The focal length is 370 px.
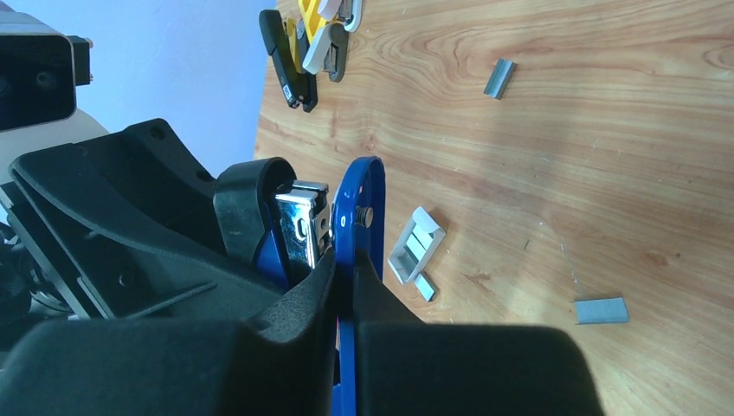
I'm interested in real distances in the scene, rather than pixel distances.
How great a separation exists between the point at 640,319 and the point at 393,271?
20.2cm

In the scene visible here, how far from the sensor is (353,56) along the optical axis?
0.444 metres

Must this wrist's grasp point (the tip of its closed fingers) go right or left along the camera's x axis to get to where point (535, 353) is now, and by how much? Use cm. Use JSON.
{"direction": "right", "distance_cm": 2.1}

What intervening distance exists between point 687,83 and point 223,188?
217 millimetres

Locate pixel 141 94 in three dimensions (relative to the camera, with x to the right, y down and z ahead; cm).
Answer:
(-40.7, -20.3, 67.8)

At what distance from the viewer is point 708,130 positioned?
0.559 feet

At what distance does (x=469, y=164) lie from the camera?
0.287m

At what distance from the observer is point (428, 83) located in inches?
13.06

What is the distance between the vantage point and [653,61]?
190mm

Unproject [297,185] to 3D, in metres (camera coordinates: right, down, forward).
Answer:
(-0.024, -0.007, 0.134)

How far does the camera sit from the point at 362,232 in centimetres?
13.0

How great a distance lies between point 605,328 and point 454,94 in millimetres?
197

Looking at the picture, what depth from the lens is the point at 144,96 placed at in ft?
2.234

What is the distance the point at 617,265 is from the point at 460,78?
0.587ft

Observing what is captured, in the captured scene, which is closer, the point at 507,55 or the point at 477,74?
the point at 507,55

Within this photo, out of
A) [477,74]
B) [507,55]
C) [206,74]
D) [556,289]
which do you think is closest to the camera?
[556,289]

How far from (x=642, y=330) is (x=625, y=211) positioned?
0.201ft

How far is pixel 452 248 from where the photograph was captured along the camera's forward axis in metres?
0.297

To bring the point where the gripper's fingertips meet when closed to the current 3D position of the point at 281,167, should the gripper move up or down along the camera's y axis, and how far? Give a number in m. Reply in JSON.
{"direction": "up", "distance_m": 0.034}

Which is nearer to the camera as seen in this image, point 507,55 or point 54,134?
point 54,134

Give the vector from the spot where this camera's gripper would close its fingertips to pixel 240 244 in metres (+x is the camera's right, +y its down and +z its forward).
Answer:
(-0.040, -0.005, -0.009)

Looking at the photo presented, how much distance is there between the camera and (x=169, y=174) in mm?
176

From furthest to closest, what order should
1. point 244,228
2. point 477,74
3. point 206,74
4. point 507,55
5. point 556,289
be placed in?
point 206,74 > point 477,74 > point 507,55 > point 556,289 > point 244,228

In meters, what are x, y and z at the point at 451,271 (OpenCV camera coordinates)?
(0.070, 0.052, 0.297)

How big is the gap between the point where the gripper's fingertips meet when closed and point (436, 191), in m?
0.183

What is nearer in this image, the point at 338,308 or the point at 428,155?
the point at 338,308

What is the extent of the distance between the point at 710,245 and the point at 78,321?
227mm
